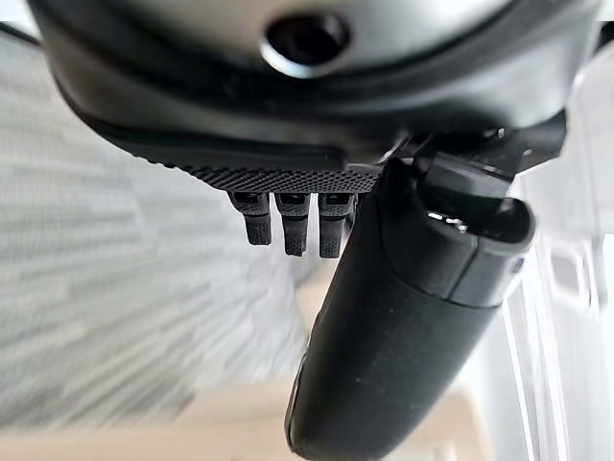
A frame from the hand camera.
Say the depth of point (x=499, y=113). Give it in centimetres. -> Close to 4.7 centimetres.
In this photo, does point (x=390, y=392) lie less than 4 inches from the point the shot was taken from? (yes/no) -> Yes.
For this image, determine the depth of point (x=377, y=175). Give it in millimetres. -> Depth: 86 millimetres.
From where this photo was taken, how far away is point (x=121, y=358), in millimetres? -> Maybe 859 millimetres.
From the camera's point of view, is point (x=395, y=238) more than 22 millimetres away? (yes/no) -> Yes.
